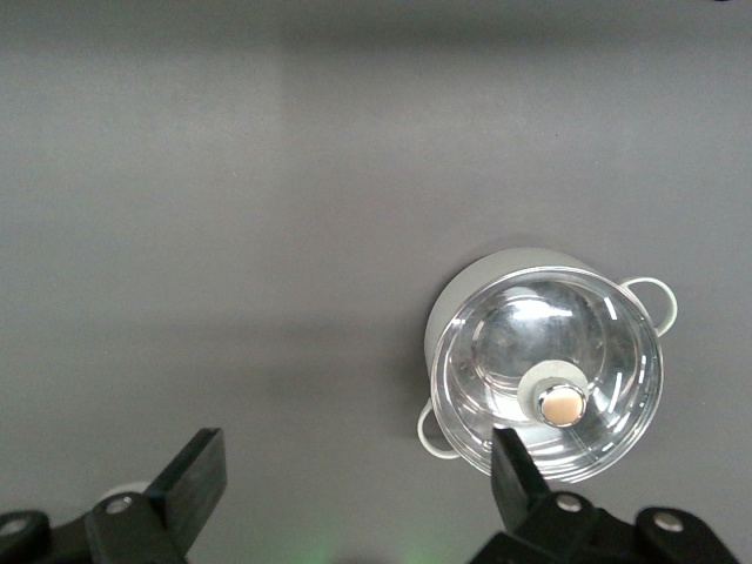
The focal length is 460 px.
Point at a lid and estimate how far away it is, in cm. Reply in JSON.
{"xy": [549, 382], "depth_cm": 42.8}
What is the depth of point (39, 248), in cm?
62.0
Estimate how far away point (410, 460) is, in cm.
65.1
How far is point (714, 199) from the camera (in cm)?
55.4
